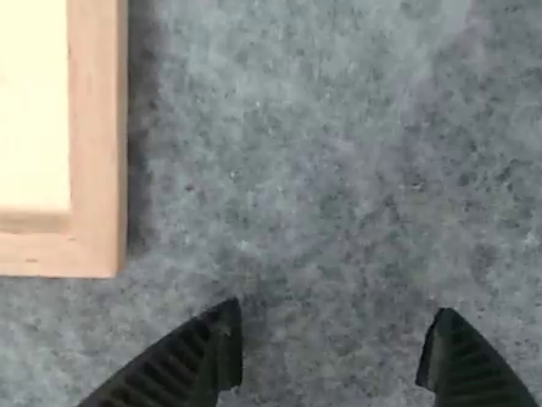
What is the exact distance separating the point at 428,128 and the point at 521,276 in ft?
0.136

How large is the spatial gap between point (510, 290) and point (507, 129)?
37 mm

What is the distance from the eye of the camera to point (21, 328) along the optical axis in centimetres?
12.2

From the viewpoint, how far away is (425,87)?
121mm

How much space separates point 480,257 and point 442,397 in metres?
0.043

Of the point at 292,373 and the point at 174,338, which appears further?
the point at 292,373

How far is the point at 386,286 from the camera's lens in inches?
4.97

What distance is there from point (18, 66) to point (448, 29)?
9.0 centimetres

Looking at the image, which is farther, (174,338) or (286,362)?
(286,362)

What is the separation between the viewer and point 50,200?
0.117m

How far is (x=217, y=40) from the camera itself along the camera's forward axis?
0.385ft

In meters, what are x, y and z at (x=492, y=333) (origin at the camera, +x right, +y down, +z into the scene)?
(0.053, 0.031, 0.131)

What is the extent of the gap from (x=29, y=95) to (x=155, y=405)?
0.067m

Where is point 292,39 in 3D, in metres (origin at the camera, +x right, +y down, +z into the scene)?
(0.005, -0.035, 0.118)

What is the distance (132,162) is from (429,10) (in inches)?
2.79

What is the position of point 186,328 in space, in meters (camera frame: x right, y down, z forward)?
(-0.017, 0.025, 0.109)

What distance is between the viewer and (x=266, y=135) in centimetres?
12.0

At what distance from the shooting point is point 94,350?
124 mm

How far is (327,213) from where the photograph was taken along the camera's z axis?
0.123 meters

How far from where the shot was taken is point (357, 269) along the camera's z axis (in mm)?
125
